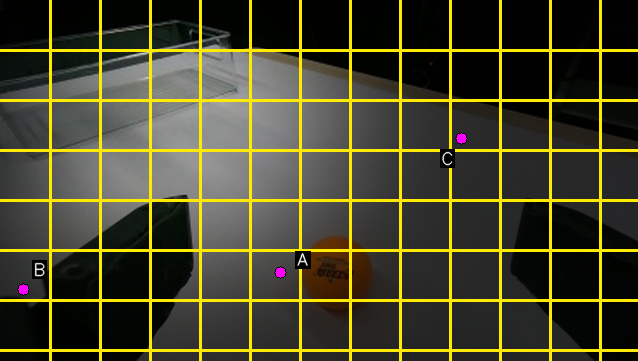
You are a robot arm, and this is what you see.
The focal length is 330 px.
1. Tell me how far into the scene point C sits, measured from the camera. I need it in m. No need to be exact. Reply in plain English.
The camera is 0.36 m from point C.
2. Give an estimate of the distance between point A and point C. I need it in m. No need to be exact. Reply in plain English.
Approximately 0.25 m.
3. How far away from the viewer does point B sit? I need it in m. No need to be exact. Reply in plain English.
Around 0.21 m.
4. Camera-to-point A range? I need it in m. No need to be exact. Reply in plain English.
I'd say 0.21 m.
